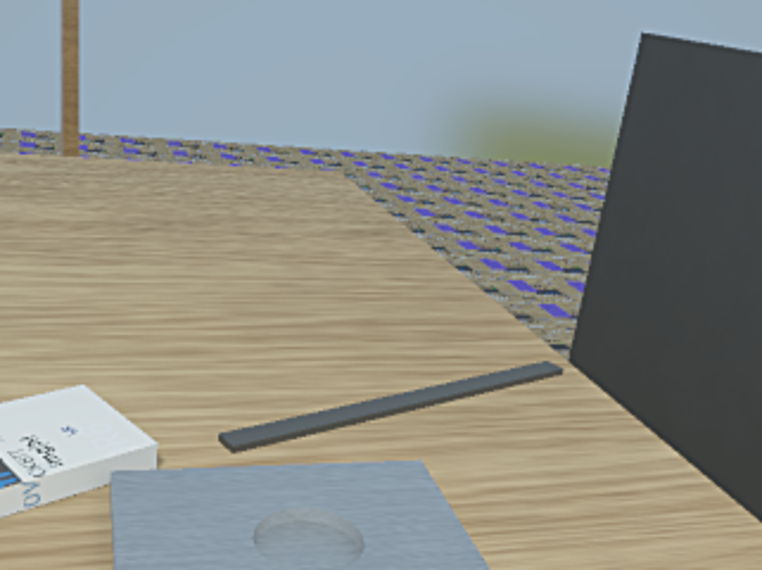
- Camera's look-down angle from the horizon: 18°
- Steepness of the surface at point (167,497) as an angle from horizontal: 0°
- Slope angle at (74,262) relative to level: 0°
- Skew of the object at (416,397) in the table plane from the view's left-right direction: 38°
